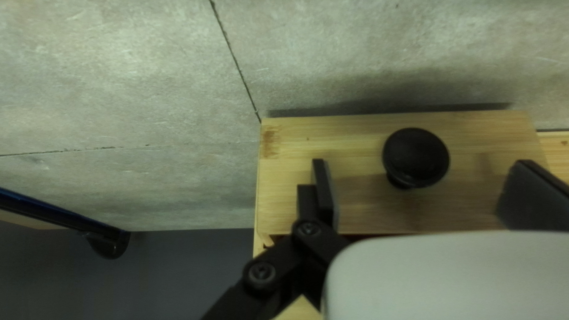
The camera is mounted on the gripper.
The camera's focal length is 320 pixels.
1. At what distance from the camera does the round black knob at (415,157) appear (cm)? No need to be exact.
16
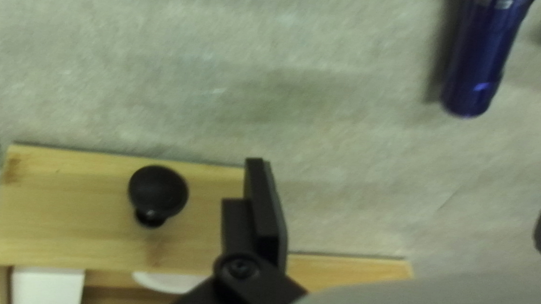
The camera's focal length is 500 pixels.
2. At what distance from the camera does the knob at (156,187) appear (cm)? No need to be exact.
25
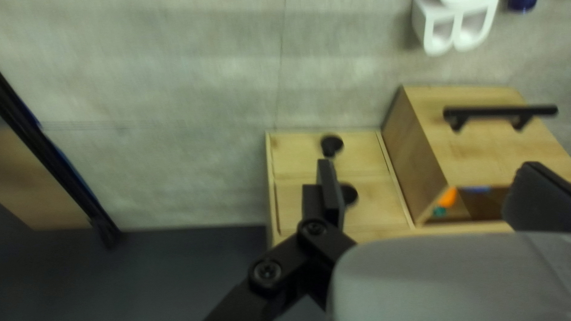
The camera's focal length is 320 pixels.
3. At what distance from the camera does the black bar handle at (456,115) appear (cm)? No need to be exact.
33
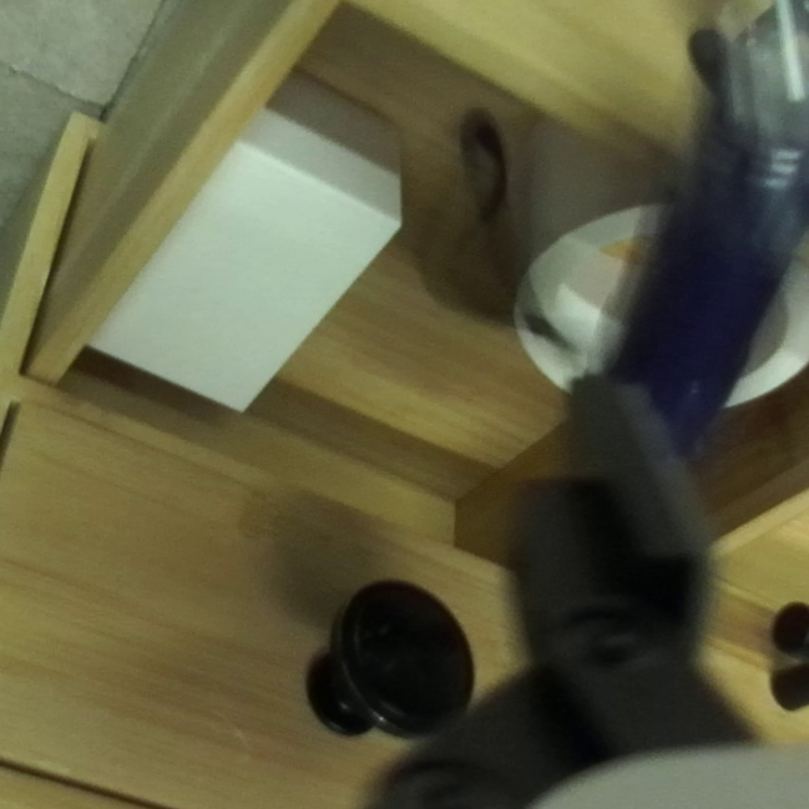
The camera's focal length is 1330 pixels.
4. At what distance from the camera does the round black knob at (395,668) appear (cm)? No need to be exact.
25
